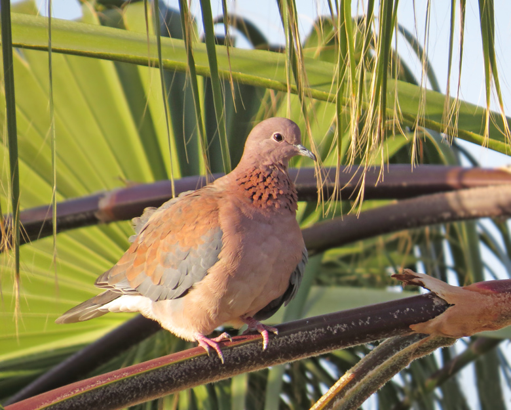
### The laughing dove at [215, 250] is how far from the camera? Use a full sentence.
From the lens, the laughing dove at [215, 250] is about 0.557 m away.

